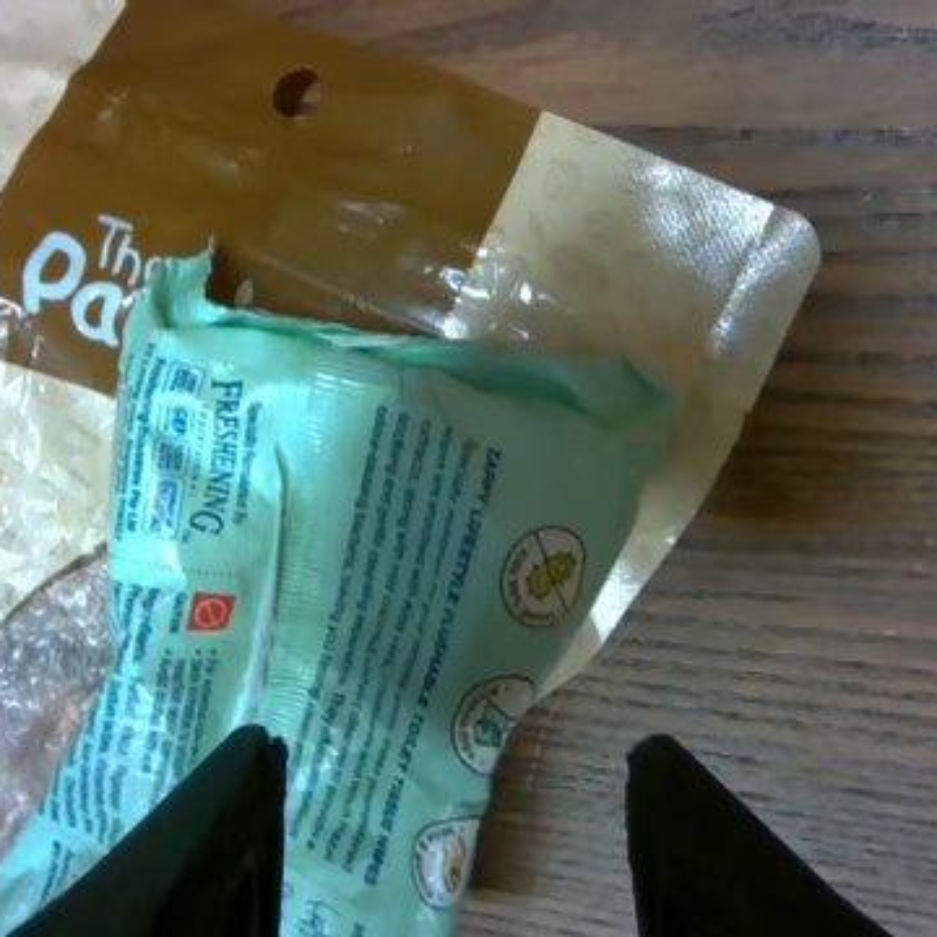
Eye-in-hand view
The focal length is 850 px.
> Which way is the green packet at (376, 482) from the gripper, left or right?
The green packet at (376, 482)? left.
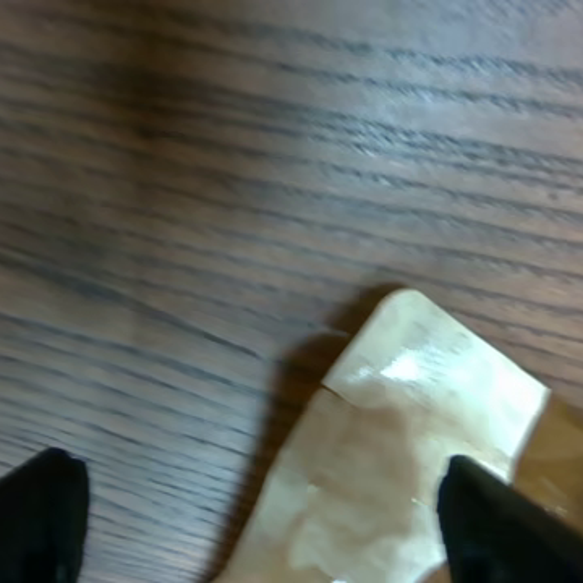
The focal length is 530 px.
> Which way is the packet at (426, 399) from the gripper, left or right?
The packet at (426, 399)? right.
